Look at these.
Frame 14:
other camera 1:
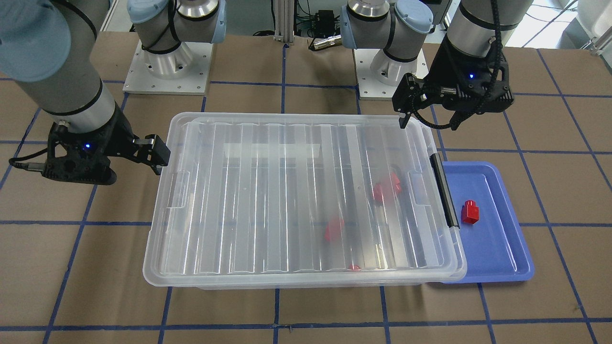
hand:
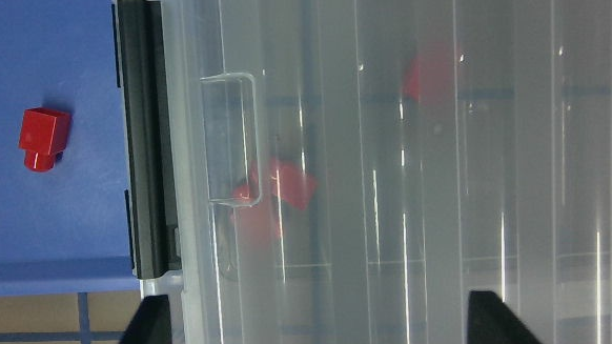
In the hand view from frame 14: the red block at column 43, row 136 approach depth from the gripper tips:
0.30m
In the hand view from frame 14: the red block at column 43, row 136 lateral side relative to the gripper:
left
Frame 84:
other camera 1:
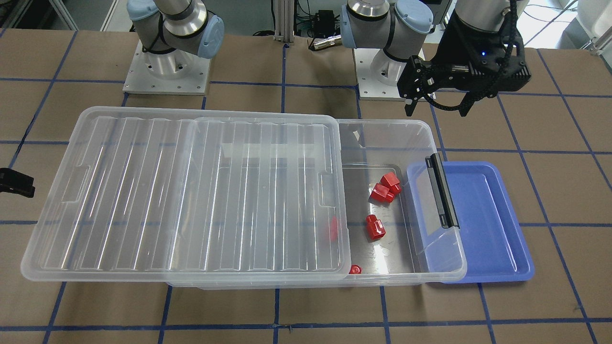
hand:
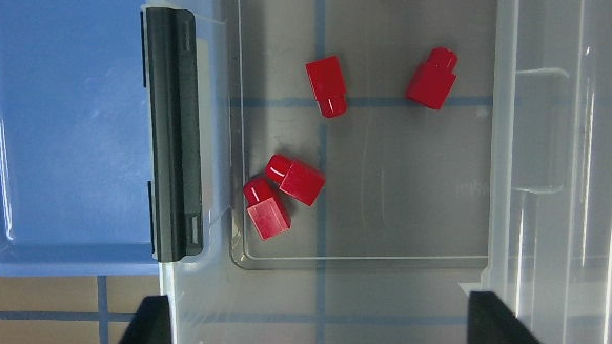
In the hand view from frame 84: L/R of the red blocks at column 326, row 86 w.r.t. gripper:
right
